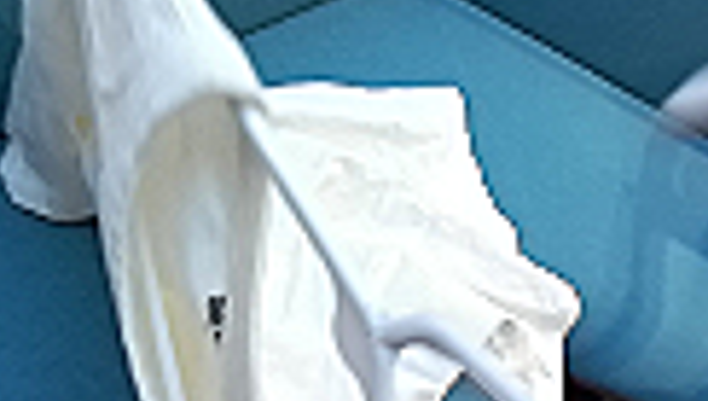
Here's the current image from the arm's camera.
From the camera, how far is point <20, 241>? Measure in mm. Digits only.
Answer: 417
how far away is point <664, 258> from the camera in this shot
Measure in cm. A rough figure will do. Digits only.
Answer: 75
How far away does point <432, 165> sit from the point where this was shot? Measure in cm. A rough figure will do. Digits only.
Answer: 62
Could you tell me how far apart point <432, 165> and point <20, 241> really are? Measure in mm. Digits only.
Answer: 429
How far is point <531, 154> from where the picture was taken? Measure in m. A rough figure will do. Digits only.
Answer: 0.74
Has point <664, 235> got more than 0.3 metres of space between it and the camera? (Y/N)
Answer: Y
